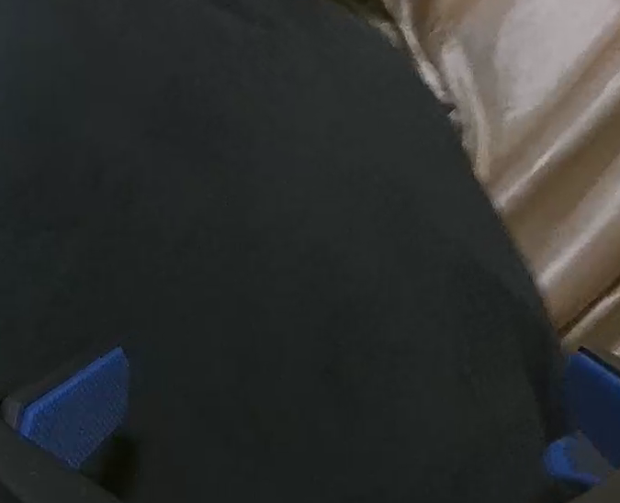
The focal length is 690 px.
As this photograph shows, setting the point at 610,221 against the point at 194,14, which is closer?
the point at 194,14

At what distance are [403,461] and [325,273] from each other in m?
0.071

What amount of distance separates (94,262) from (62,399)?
0.332ft

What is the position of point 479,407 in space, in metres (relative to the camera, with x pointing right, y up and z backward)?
(0.059, -0.056, -0.235)

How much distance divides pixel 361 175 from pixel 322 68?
0.222 feet

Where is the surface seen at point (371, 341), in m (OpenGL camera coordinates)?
(0.021, -0.031, -0.233)

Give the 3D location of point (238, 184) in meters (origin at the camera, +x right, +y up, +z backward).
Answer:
(-0.026, 0.024, -0.245)

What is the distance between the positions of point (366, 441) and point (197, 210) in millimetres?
93

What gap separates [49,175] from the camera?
211mm

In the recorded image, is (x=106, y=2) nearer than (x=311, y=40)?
Yes

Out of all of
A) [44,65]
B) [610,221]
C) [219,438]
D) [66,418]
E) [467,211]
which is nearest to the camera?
[66,418]

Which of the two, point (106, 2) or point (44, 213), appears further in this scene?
point (106, 2)

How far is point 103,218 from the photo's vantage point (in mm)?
212

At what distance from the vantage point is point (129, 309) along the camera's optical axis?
0.653ft

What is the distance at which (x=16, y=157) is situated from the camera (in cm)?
20.9

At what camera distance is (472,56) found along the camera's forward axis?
1265 millimetres

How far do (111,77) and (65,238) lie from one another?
0.072 metres

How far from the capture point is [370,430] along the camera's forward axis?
0.691ft

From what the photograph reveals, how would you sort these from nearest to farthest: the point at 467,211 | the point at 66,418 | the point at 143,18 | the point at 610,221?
the point at 66,418 < the point at 143,18 < the point at 467,211 < the point at 610,221

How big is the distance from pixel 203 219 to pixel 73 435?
12.7 cm

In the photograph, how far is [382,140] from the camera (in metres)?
0.306

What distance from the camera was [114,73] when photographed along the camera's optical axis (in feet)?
0.797

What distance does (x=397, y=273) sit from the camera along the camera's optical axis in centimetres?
25.7
